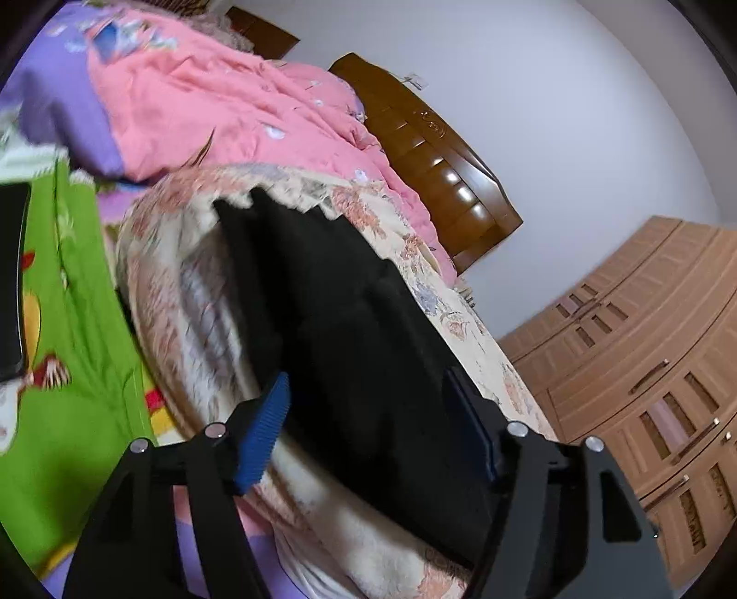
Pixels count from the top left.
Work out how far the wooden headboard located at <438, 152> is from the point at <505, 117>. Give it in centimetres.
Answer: 59.2 cm.
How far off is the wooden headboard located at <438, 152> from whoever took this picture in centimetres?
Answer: 158.4 cm.
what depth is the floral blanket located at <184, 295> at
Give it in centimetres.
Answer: 12.3 cm.
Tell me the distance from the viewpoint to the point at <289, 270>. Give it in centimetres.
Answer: 12.4 cm.
